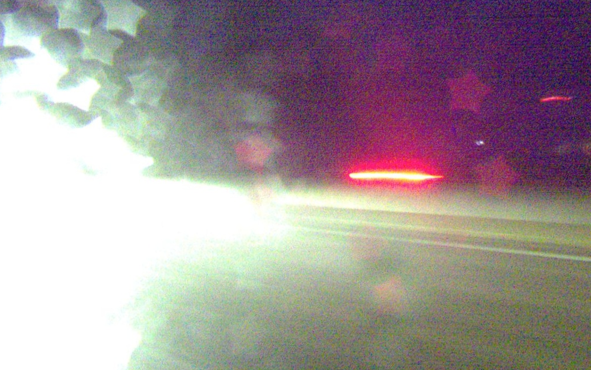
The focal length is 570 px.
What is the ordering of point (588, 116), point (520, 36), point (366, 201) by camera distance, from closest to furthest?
1. point (366, 201)
2. point (588, 116)
3. point (520, 36)

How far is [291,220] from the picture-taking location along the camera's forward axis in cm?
1291

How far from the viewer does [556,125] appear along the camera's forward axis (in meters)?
46.2

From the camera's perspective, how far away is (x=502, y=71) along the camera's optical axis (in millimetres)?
40992

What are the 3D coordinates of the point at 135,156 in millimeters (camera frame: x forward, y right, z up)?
(68999, -19409, 3355)

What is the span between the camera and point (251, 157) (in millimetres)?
61059

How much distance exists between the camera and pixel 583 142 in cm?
3559

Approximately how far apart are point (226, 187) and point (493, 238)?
711 cm

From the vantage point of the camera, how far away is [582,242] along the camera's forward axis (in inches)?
354

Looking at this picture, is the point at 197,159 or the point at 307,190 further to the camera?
the point at 197,159

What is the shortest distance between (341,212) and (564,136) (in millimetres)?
31130

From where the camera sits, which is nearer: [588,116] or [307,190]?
[307,190]

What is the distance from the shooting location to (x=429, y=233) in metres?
10.7

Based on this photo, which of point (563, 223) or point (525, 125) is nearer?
point (563, 223)

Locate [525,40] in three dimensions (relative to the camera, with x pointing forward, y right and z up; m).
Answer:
(43.50, 17.82, 10.87)

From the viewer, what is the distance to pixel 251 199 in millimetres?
13958

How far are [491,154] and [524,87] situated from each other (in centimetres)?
635

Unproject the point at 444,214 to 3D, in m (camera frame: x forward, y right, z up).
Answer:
(10.65, 2.77, -0.52)

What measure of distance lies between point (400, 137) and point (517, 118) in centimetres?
914

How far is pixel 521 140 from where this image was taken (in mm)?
44899

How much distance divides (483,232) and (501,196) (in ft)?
2.25

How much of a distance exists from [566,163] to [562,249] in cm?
3374

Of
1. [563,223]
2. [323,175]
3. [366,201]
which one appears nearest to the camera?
[563,223]
